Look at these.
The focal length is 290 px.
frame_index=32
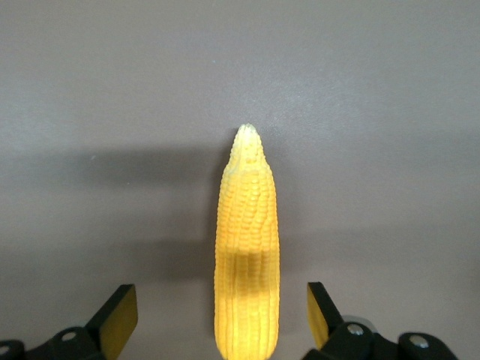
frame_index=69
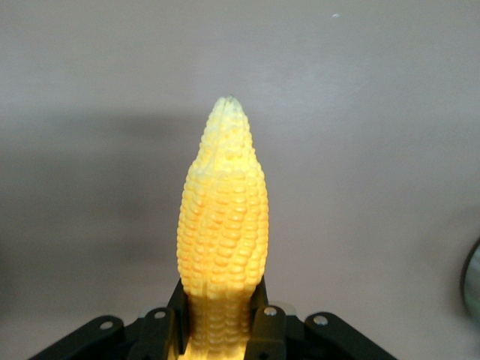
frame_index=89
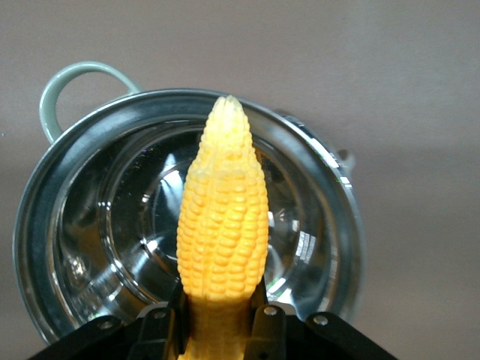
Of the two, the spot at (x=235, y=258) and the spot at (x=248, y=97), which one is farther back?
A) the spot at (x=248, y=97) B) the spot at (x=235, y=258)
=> A) the spot at (x=248, y=97)
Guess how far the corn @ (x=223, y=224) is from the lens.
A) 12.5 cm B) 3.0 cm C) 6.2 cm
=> A) 12.5 cm
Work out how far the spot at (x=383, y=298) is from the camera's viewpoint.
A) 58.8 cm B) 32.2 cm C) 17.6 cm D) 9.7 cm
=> B) 32.2 cm
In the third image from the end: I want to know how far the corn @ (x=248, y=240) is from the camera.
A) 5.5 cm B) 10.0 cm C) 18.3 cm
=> C) 18.3 cm
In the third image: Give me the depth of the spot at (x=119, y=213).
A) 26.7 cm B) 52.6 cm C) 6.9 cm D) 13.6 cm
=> A) 26.7 cm
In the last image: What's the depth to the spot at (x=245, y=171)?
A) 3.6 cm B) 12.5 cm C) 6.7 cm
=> B) 12.5 cm
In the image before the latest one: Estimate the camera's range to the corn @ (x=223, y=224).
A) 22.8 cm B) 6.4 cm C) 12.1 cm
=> C) 12.1 cm
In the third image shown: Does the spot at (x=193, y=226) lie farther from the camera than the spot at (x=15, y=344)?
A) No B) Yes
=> A) No
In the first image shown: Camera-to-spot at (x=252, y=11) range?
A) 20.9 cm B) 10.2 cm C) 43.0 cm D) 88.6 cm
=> A) 20.9 cm
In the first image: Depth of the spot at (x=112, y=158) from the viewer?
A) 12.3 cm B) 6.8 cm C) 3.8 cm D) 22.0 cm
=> D) 22.0 cm
